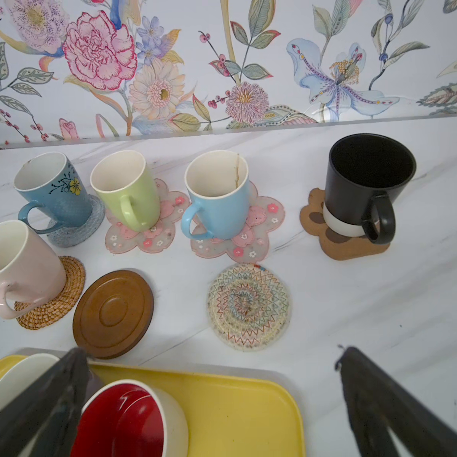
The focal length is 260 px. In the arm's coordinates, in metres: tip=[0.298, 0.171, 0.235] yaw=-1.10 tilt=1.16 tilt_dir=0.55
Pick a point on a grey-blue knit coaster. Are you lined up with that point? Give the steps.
Grey-blue knit coaster: pixel (76, 235)
Going straight down, the gripper lands at: (246, 411)
Error right in the picture ~ -0.268 m
Error up in the picture ~ 0.238 m
Picture right, in the arm's axes = (cos(yaw), sin(yaw)) = (cos(-1.10), sin(-1.10)) = (0.454, -0.891)
Picture up, in the arm's axes = (-sin(yaw), cos(yaw)) = (0.891, 0.454)
Move = error right * picture right + error up * picture up = -0.268 * (0.454, -0.891) + 0.238 * (0.891, 0.454) = (0.090, 0.347) m
New position = tip + move = (0.298, 0.171) + (0.090, 0.347) = (0.388, 0.518) m
Distance to move = sqrt(0.090**2 + 0.347**2) = 0.358 m
Lined up (within 0.02 m)? 0.358 >= 0.02, so no
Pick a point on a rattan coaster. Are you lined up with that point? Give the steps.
Rattan coaster: pixel (61, 305)
Going straight down, the gripper lands at: (246, 411)
Error right in the picture ~ -0.254 m
Error up in the picture ~ 0.123 m
Picture right, in the arm's axes = (cos(yaw), sin(yaw)) = (cos(-1.10), sin(-1.10)) = (0.454, -0.891)
Picture up, in the arm's axes = (-sin(yaw), cos(yaw)) = (0.891, 0.454)
Move = error right * picture right + error up * picture up = -0.254 * (0.454, -0.891) + 0.123 * (0.891, 0.454) = (-0.006, 0.282) m
New position = tip + move = (0.298, 0.171) + (-0.006, 0.282) = (0.292, 0.453) m
Distance to move = sqrt((-0.006)**2 + 0.282**2) = 0.282 m
Lined up (within 0.02 m)? 0.282 >= 0.02, so no
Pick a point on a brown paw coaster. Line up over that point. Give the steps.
Brown paw coaster: pixel (341, 246)
Going straight down, the gripper lands at: (246, 411)
Error right in the picture ~ 0.146 m
Error up in the picture ~ 0.168 m
Picture right, in the arm's axes = (cos(yaw), sin(yaw)) = (cos(-1.10), sin(-1.10)) = (0.454, -0.891)
Picture up, in the arm's axes = (-sin(yaw), cos(yaw)) = (0.891, 0.454)
Move = error right * picture right + error up * picture up = 0.146 * (0.454, -0.891) + 0.168 * (0.891, 0.454) = (0.216, -0.054) m
New position = tip + move = (0.298, 0.171) + (0.216, -0.054) = (0.514, 0.117) m
Distance to move = sqrt(0.216**2 + (-0.054)**2) = 0.223 m
Already lined up (within 0.02 m)? 0.223 >= 0.02, so no
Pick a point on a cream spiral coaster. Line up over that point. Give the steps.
Cream spiral coaster: pixel (248, 307)
Going straight down, the gripper lands at: (246, 411)
Error right in the picture ~ 0.012 m
Error up in the picture ~ 0.101 m
Picture right, in the arm's axes = (cos(yaw), sin(yaw)) = (cos(-1.10), sin(-1.10)) = (0.454, -0.891)
Picture up, in the arm's axes = (-sin(yaw), cos(yaw)) = (0.891, 0.454)
Move = error right * picture right + error up * picture up = 0.012 * (0.454, -0.891) + 0.101 * (0.891, 0.454) = (0.095, 0.035) m
New position = tip + move = (0.298, 0.171) + (0.095, 0.035) = (0.393, 0.206) m
Distance to move = sqrt(0.095**2 + 0.035**2) = 0.101 m
Already lined up (within 0.02 m)? 0.101 >= 0.02, so no
